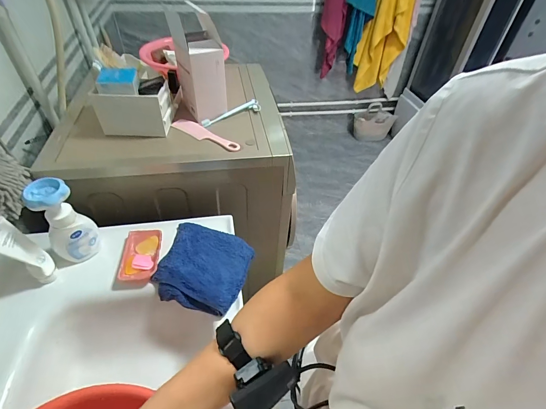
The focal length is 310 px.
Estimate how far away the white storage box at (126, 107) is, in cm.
77.4
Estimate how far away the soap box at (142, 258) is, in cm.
67.4
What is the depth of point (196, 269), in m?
0.65
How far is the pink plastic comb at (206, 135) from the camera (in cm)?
80.8
